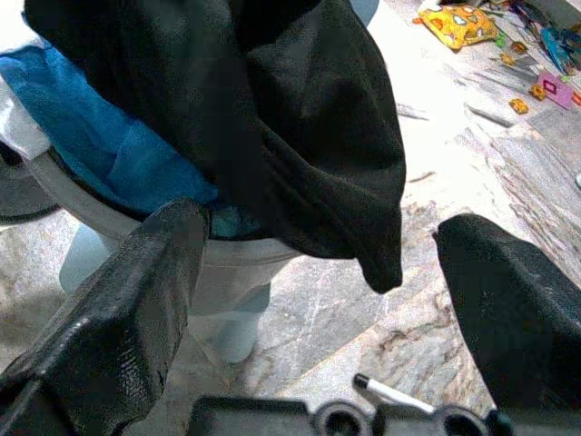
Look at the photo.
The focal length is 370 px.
Of the spot at pixel (474, 316) and the spot at pixel (84, 114), the camera is farther from the spot at pixel (84, 114).
The garment at pixel (363, 181) lies at roughly 10.6 in from the camera.
The z-distance from the camera to the spot at pixel (461, 285) is 3.7 in.
Measured from the camera, the spot at pixel (490, 278) is 3.1 in away.
Between the spot at pixel (29, 317) and the spot at pixel (119, 262), the one that comes first in depth is the spot at pixel (119, 262).
The camera sees the spot at pixel (458, 310) at a depth of 3.7 in.
